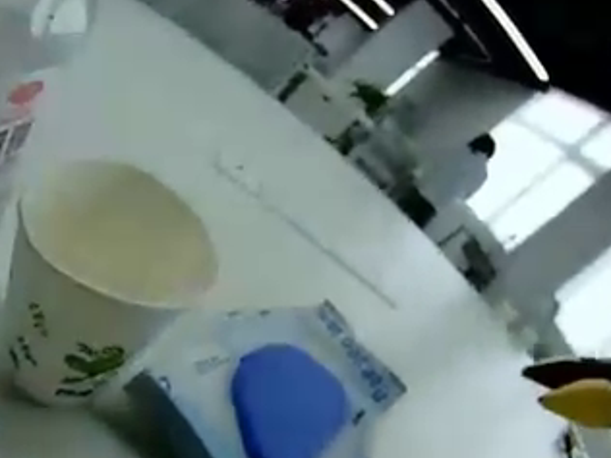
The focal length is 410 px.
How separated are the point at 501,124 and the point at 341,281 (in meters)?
4.309

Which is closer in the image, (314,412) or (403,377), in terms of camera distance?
(314,412)

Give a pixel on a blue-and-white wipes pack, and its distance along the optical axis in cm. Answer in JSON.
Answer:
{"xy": [275, 429], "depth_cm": 19.7}

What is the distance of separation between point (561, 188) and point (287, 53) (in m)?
2.905

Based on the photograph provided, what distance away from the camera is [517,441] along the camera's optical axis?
0.555 m

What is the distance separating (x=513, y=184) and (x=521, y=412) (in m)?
3.182

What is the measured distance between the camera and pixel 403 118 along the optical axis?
531.0 cm

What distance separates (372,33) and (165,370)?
19.123ft

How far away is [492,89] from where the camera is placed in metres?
4.469

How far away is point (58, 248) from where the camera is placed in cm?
12.7

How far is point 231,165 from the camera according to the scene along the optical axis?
1.494ft

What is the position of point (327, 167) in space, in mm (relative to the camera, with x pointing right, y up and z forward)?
(45, 126, 821)

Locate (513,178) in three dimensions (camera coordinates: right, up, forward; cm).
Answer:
(190.1, 55.2, 345.4)

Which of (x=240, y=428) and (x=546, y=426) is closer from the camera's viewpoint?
(x=240, y=428)

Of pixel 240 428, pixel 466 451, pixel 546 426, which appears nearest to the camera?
pixel 240 428

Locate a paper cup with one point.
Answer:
(107,279)

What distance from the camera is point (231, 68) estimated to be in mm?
886

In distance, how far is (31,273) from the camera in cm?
9.4

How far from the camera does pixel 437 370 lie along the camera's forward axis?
1.581 ft
